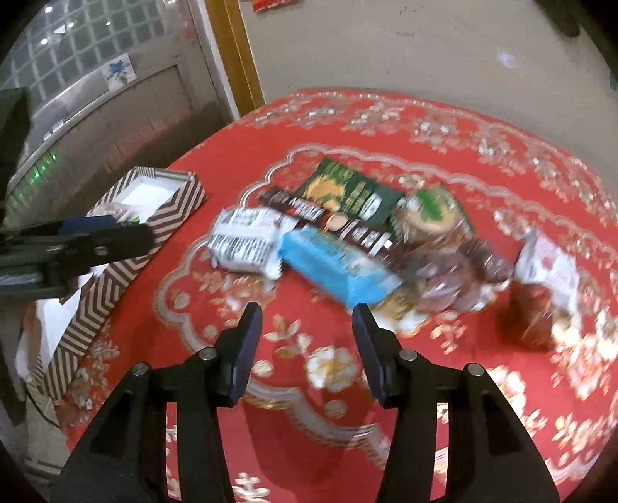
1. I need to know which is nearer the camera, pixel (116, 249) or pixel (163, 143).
pixel (116, 249)
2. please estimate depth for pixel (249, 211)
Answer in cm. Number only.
19.7
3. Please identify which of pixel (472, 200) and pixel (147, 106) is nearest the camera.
pixel (472, 200)
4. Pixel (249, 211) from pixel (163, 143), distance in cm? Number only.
52.3
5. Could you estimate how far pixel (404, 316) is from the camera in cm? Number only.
14.3
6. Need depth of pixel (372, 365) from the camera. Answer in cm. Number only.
8.1
